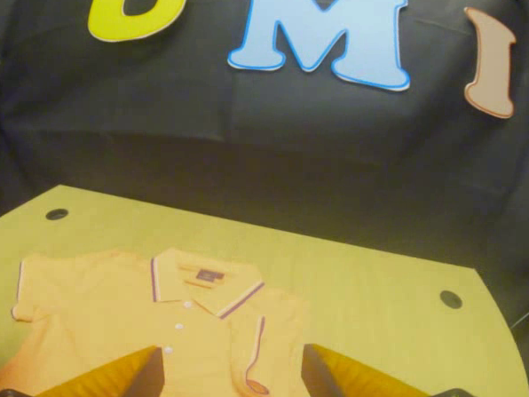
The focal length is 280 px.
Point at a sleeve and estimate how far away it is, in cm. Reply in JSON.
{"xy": [269, 340], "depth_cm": 31.1}
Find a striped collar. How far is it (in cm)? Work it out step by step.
Pixel: (198, 278)
Opposite edges: (150, 273), (252, 295)
Size in pixels = sqrt((252 - 150)^2 + (295 - 273)^2) = 104 px
True size: about 16.0 cm
Distance from the camera = focal length * true size / size in pixels = 280 * 16.0 / 104 = 43.1 cm
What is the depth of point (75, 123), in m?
0.602
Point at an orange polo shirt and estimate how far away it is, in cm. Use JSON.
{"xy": [111, 303], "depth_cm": 36.2}
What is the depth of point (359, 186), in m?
0.517
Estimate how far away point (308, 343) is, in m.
0.336
